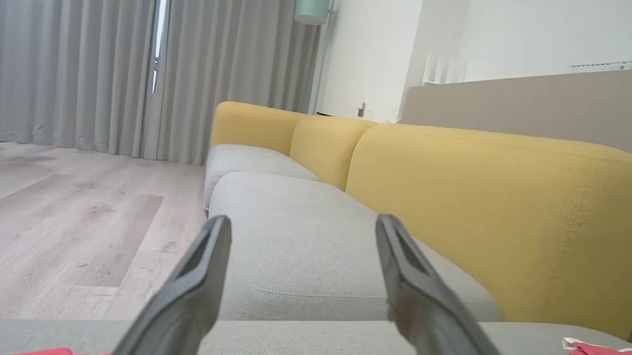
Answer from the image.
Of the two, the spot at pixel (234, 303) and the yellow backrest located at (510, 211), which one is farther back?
The yellow backrest located at (510, 211).

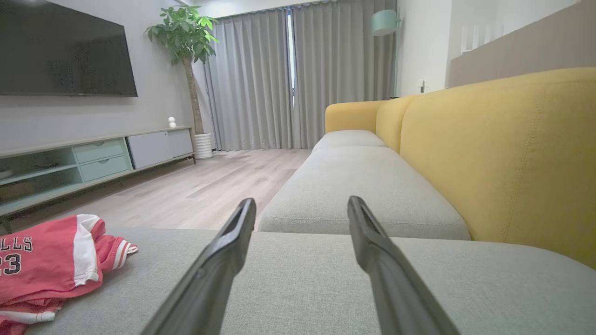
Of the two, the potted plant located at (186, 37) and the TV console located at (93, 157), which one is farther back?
The potted plant.

